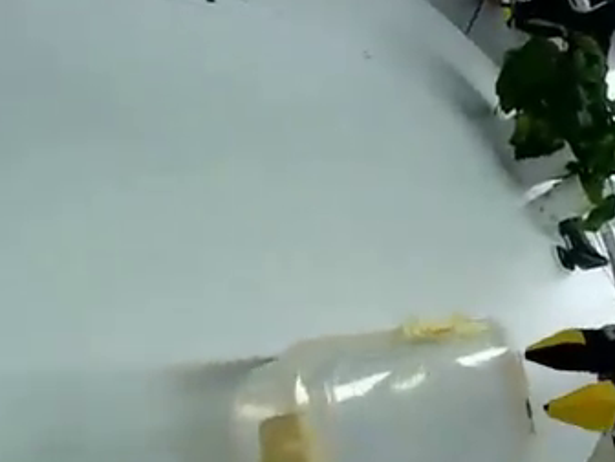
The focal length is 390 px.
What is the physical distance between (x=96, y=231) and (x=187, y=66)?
0.479ft

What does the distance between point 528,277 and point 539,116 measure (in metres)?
0.287

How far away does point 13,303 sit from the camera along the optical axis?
0.429 ft

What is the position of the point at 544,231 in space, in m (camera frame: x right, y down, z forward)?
(0.442, -0.017, 0.636)

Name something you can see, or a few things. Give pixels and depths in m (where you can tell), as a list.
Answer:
- clear container [387, 437]
- white table [39, 198]: 0.157 m

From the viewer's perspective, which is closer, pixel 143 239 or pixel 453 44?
pixel 143 239

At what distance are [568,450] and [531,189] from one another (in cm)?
47.1

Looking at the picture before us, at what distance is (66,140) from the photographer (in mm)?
178

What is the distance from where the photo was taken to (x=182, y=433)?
5.92 inches

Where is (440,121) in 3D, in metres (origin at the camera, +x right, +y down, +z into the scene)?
(0.175, -0.155, 0.495)

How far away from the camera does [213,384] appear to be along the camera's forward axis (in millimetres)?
170

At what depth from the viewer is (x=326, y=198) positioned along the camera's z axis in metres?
0.278

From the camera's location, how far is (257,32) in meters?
0.326

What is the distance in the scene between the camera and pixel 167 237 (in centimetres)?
19.1

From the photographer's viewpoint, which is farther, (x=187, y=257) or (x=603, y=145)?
(x=603, y=145)

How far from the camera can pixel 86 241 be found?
16.4 cm

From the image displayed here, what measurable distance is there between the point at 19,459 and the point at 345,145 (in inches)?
12.09

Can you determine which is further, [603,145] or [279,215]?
[603,145]
